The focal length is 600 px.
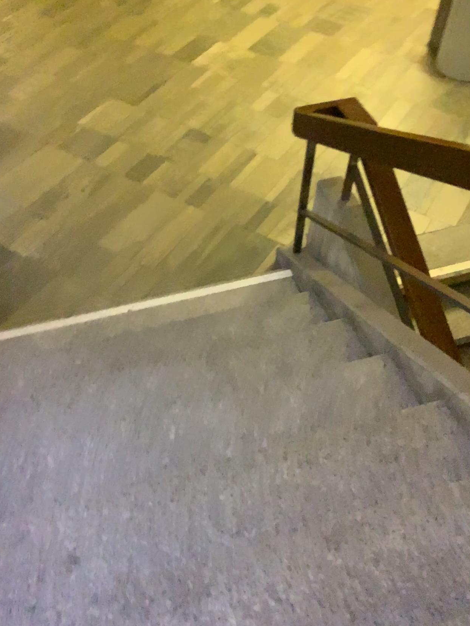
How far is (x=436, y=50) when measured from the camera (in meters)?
4.86

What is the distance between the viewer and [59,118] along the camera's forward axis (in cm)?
445

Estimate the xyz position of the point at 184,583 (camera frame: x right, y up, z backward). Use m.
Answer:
(-0.13, -0.68, -1.51)

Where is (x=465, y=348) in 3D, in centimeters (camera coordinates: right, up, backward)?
(88, -13, -231)

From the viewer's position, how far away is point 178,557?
1.64 meters

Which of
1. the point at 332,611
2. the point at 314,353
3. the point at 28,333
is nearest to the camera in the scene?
the point at 332,611

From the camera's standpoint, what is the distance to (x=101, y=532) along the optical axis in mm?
1731

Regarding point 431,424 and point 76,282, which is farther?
point 76,282

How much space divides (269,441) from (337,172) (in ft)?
7.09

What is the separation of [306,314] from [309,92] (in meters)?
2.60

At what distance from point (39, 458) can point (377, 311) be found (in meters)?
1.46

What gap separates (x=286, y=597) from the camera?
1468 mm

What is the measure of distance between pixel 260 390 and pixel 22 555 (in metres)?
1.00

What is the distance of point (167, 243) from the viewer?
3603 millimetres

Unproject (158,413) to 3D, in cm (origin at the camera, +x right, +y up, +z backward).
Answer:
(-29, -38, -226)

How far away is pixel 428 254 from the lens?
3.59 m

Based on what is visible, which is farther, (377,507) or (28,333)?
(28,333)

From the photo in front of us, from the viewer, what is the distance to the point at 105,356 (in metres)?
2.69

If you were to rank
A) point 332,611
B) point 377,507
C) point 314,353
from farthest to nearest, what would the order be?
point 314,353 > point 377,507 > point 332,611

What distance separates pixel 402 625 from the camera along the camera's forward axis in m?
1.41

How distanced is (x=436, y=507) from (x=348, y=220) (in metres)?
1.75

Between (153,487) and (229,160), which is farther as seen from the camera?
(229,160)

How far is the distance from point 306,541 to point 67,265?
2359 mm
